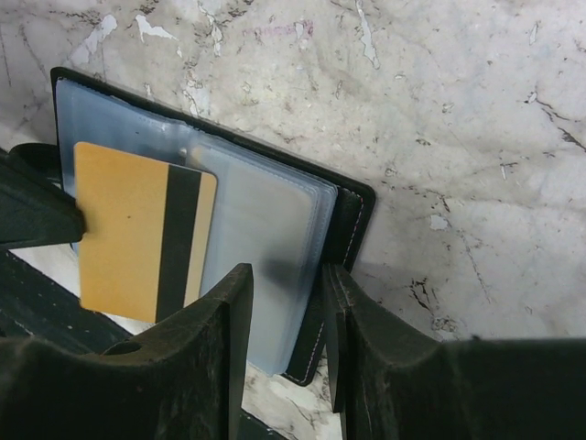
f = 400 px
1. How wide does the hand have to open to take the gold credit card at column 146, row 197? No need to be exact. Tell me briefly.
The gold credit card at column 146, row 197: about 50mm.
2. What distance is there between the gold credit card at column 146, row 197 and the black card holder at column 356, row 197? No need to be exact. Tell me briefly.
Best guess: 83mm.
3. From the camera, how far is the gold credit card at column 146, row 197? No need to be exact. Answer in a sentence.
The camera is 156mm from the gold credit card at column 146, row 197.
